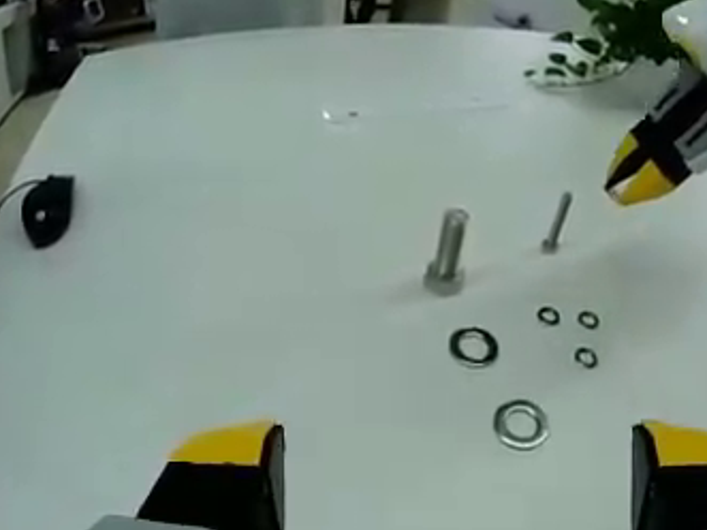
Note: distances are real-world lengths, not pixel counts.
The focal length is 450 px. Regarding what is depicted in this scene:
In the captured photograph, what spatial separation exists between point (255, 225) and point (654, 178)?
33.9 centimetres

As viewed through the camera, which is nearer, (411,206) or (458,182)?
(411,206)

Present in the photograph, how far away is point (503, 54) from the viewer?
3.180 ft

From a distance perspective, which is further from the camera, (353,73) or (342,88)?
(353,73)

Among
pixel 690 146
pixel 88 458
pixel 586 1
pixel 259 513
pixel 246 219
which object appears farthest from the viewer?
pixel 586 1

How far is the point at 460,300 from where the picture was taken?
342 millimetres

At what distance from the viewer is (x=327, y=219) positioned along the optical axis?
41.7 centimetres

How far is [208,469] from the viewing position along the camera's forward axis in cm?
9.0

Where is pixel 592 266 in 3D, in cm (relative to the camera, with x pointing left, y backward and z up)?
(-22.0, -37.7, -0.3)

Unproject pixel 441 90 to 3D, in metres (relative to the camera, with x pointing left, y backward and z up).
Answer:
(-0.141, -0.710, 0.293)

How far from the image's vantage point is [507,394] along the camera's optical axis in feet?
0.906

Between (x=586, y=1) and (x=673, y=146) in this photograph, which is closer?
(x=673, y=146)

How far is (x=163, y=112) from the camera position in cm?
60.4

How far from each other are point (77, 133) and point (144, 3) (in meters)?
4.228

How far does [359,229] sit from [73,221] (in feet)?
0.978

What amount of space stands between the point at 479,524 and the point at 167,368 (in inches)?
8.52

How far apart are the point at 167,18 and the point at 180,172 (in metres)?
0.720

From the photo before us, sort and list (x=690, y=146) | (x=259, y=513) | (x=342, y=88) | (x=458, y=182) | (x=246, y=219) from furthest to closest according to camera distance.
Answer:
(x=342, y=88)
(x=458, y=182)
(x=246, y=219)
(x=690, y=146)
(x=259, y=513)

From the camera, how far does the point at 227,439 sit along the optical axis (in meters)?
0.101

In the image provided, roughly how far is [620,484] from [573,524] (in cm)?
4.4

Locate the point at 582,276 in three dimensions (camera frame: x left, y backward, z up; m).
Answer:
(-0.201, -0.365, -0.013)

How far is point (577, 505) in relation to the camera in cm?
21.3

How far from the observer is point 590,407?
26.5cm
